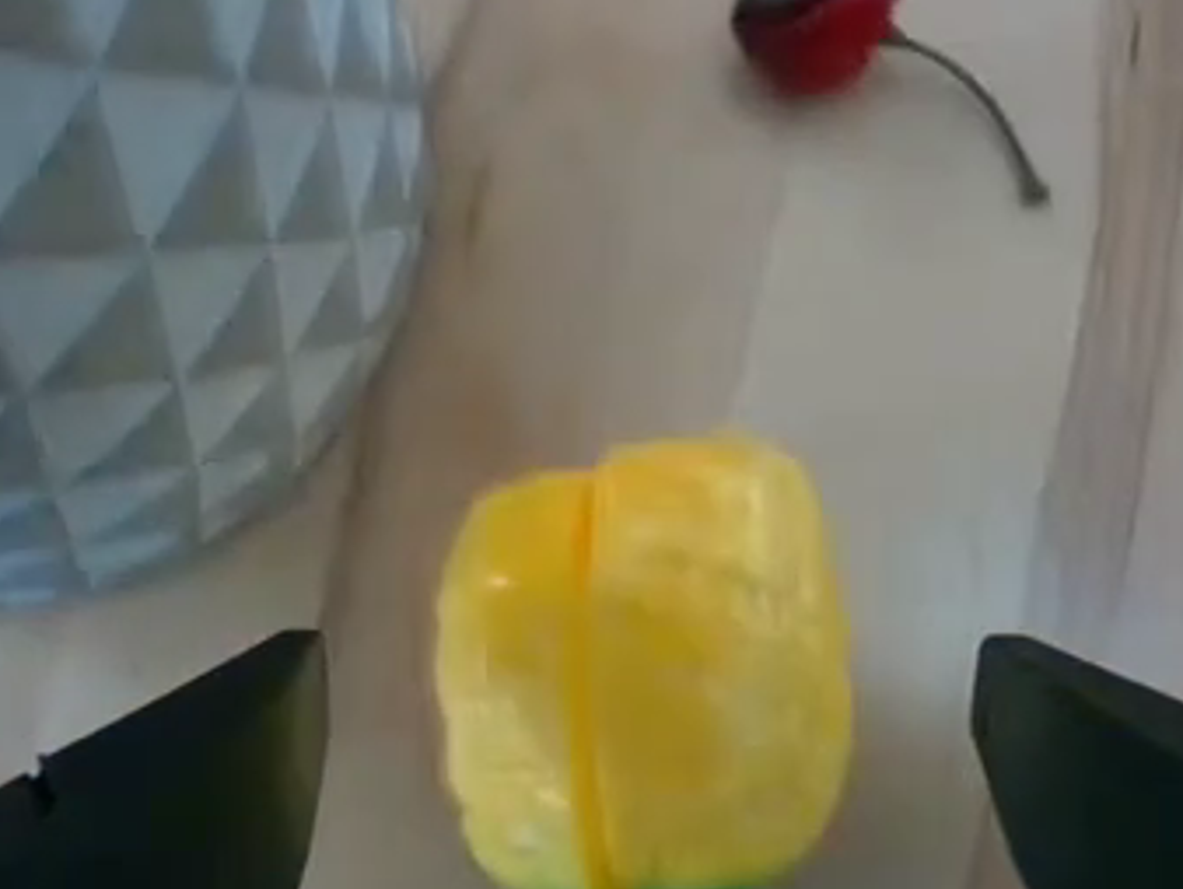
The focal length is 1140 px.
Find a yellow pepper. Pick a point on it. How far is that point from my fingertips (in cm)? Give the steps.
Where the fingertips would meet: at (657, 681), depth ~ 11.0 cm
Yellow pepper: at (642, 701), depth ~ 11.6 cm
Forward = object depth - fingertip depth = 11.6 - 11.0 = 0.6 cm
Right of the fingertips ~ -0.1 cm
Down from the fingertips ~ 0.3 cm
Total distance = sqrt(forward**2 + right**2 + down**2) = sqrt(0.6**2 + (-0.1)**2 + 0.3**2) = 0.7 cm
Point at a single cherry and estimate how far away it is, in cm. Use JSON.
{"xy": [820, 15], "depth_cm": 15.5}
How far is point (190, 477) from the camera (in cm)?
13.7
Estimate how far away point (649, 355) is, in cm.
16.5
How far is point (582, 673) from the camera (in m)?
0.117
